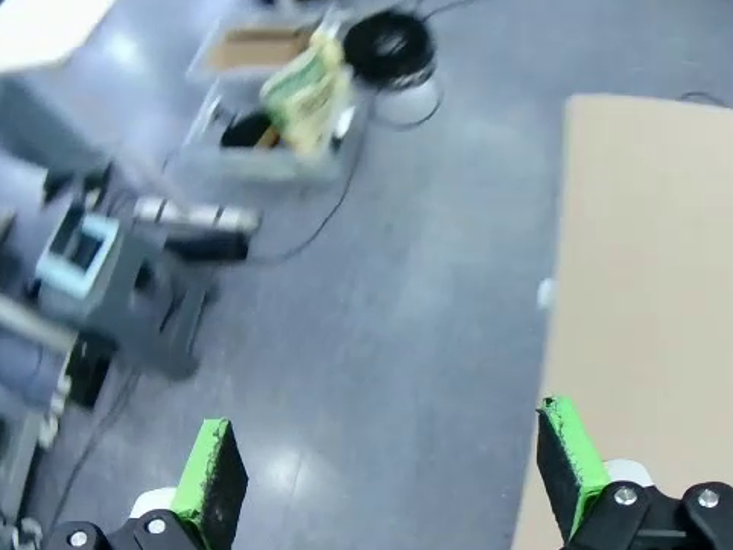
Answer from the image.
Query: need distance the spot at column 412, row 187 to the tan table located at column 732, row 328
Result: 1.32 meters.
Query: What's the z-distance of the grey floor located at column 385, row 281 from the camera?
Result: 1.56 meters.
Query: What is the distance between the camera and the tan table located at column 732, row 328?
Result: 0.39 meters.
